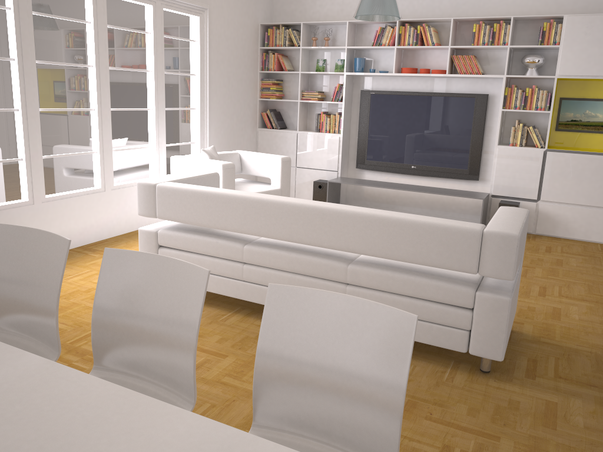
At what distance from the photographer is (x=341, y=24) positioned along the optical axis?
706cm

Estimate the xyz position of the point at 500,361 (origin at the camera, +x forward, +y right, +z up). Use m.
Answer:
(2.86, 1.09, -0.80)

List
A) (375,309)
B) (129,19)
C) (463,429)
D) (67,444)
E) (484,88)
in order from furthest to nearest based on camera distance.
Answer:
1. (484,88)
2. (129,19)
3. (463,429)
4. (375,309)
5. (67,444)

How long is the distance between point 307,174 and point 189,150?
5.86ft

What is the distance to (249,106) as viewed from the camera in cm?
742

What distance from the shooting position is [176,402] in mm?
1788

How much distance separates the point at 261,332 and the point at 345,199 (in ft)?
19.7

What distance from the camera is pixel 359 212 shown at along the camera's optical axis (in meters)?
3.08

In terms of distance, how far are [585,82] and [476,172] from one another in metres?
1.55

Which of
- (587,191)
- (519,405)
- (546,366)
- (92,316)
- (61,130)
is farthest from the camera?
(587,191)

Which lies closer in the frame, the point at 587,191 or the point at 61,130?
the point at 61,130

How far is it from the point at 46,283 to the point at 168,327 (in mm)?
614

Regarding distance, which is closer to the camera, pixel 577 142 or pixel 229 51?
pixel 577 142

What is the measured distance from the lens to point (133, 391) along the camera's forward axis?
138 centimetres

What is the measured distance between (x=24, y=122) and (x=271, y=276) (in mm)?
2607

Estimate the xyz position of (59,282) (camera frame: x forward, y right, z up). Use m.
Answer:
(2.01, -0.93, -0.26)

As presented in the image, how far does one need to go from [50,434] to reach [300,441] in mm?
729

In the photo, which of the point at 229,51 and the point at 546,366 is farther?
the point at 229,51

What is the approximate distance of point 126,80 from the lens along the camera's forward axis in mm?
5377

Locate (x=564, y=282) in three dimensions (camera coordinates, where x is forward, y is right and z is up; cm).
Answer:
(458, 231, -59)

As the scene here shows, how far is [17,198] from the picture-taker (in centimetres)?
446

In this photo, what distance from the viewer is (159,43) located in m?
5.66

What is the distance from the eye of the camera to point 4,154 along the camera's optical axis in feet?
14.1
